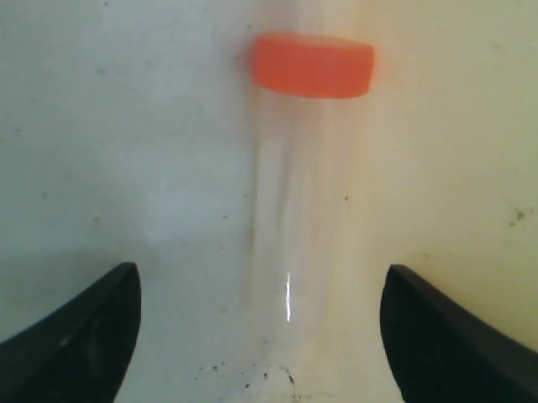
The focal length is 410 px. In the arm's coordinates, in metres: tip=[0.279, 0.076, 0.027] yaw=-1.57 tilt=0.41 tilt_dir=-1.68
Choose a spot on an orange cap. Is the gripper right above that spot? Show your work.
Orange cap: pixel (313, 66)
Going straight down, the gripper lands at: (230, 243)
Gap right in the image ≈ 0.016 m
Gap up in the image ≈ 0.062 m
Image right, in the arm's axes = (cos(yaw), sin(yaw)) = (cos(-1.57), sin(-1.57)) = (0.001, -1.000)
Image up, in the arm's axes = (-sin(yaw), cos(yaw)) = (1.000, 0.001)
Move = gap right × image right + gap up × image up = 0.016 × (0.001, -1.000) + 0.062 × (1.000, 0.001) = (0.062, -0.016) m
New position = tip + move = (0.279, 0.076) + (0.062, -0.016) = (0.341, 0.060) m
Length of the move = √(0.062² + (-0.016)²) = 0.064 m
Lined up (within 0.02 m)? 0.064 ≥ 0.02, so no
